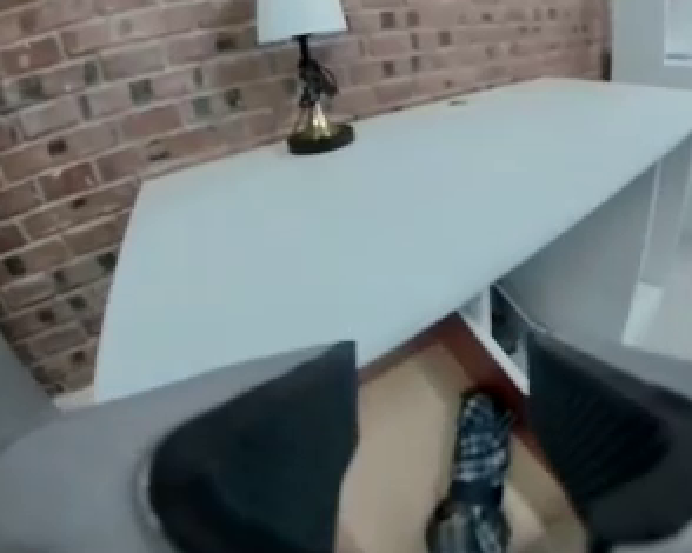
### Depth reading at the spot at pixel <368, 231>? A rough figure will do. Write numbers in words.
Thirty-seven centimetres.

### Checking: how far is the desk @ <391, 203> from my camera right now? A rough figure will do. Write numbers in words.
Forty-one centimetres.

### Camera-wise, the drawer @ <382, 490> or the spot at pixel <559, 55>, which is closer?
The drawer @ <382, 490>.

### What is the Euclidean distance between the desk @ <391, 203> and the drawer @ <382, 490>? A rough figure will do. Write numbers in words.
Thirty-three centimetres.

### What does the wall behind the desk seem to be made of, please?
Brick

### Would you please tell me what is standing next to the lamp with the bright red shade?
The lampshade is white, not red.

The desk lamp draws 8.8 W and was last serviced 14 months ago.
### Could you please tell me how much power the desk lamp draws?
The desk lamp draws 8.8 W.

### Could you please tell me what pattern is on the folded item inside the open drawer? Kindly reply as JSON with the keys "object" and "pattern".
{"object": "folded item in the drawer", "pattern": "plaid"}

